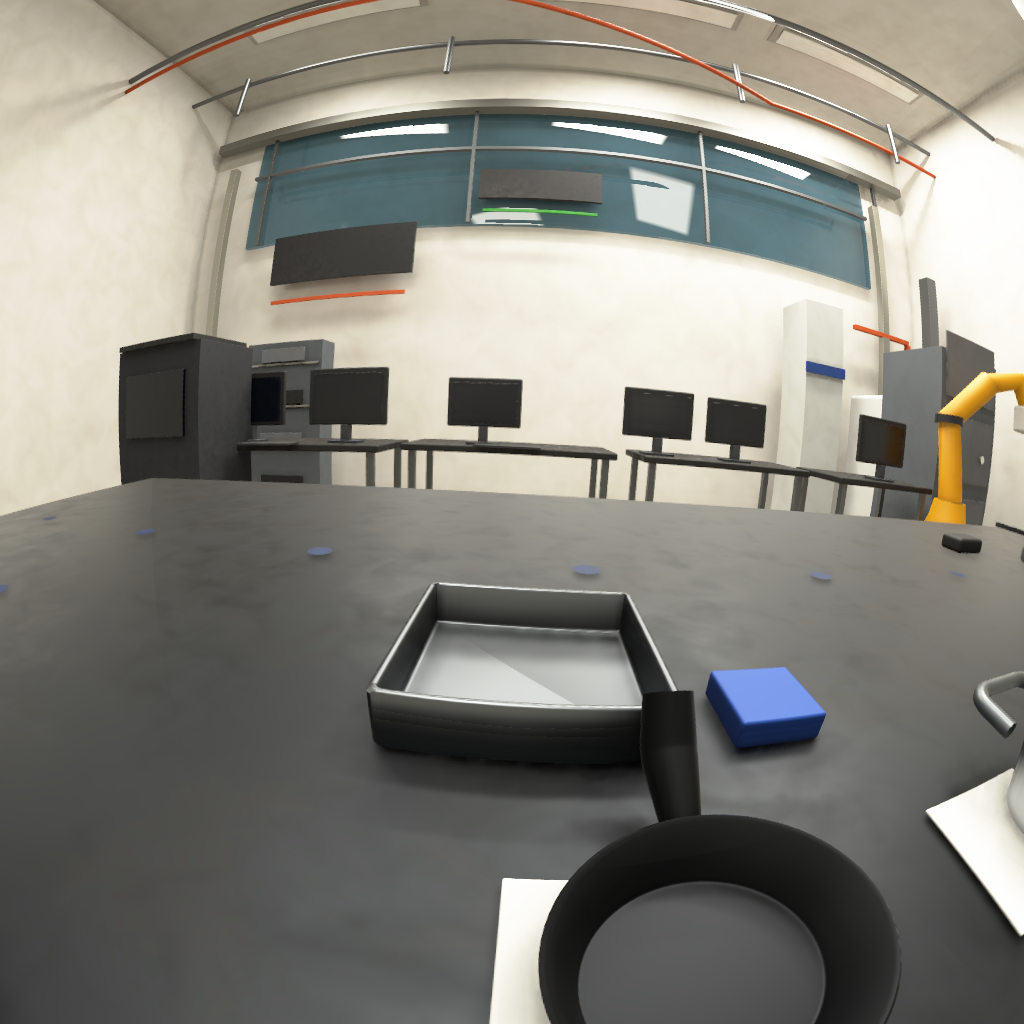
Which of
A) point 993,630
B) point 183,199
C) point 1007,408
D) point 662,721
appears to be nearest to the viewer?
point 662,721

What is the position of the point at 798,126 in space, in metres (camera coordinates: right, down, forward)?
(3.505, -4.717, 3.399)

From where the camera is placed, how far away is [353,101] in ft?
11.948

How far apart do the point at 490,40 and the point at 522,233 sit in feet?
7.249

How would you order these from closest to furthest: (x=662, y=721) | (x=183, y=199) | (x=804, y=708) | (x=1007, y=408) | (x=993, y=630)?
(x=662, y=721), (x=804, y=708), (x=993, y=630), (x=1007, y=408), (x=183, y=199)

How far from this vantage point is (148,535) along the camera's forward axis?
500mm

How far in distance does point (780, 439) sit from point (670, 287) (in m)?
1.854

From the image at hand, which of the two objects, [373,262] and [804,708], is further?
[373,262]

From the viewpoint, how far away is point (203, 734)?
0.594 feet

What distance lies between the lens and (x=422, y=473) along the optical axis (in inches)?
177.44

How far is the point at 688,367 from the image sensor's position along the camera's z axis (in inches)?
163.82

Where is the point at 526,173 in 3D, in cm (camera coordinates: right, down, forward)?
(14.2, -331.7, 364.9)

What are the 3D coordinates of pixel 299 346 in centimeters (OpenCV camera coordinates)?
(-186.0, -144.8, 354.5)

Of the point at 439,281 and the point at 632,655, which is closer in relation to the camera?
the point at 632,655

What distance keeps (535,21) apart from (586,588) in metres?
5.468

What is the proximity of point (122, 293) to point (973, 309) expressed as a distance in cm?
881.1

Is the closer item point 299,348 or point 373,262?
point 299,348

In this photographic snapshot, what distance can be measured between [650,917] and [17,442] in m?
4.609

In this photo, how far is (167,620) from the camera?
0.290 metres

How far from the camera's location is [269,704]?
219mm

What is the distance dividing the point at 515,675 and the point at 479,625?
0.073 meters

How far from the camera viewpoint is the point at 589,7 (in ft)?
7.909

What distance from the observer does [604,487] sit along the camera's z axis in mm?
2500
